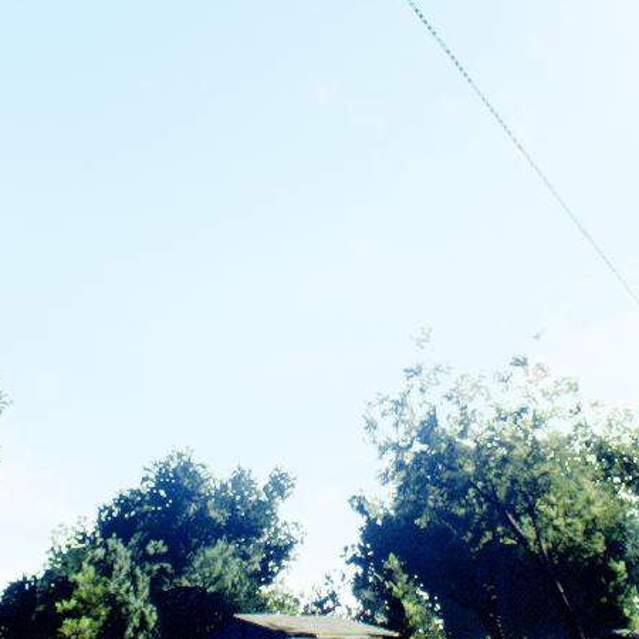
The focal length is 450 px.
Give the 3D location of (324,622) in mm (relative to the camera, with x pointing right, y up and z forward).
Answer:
(529, -23706, 38227)

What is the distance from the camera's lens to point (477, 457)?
31930 millimetres

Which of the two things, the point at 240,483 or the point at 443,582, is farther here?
the point at 443,582

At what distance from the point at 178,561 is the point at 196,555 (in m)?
4.91

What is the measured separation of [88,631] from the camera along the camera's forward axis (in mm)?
38388

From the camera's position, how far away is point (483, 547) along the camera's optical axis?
73.0 meters

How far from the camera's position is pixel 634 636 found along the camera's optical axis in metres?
45.7

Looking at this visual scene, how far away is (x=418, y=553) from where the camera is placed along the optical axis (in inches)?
3081

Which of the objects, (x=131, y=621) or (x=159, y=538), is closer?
(x=131, y=621)

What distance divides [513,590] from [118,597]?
5791 centimetres

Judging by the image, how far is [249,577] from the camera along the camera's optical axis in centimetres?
4829

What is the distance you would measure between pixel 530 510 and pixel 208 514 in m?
35.2

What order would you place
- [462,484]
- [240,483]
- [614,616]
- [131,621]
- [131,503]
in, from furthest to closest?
[614,616] → [240,483] → [131,503] → [131,621] → [462,484]

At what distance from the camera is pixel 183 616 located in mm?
49048

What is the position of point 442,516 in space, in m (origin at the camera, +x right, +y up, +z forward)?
(19.89, -31.36, 75.59)

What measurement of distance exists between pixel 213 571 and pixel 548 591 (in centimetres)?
5423

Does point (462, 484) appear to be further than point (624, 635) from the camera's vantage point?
No

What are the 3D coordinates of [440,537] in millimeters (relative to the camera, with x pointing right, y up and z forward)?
(20485, -36184, 79070)

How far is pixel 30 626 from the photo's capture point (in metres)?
45.3

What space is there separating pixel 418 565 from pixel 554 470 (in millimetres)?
58756

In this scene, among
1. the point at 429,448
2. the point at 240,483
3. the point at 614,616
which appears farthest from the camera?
the point at 614,616

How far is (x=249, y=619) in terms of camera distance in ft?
114

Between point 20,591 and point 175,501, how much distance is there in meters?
15.6
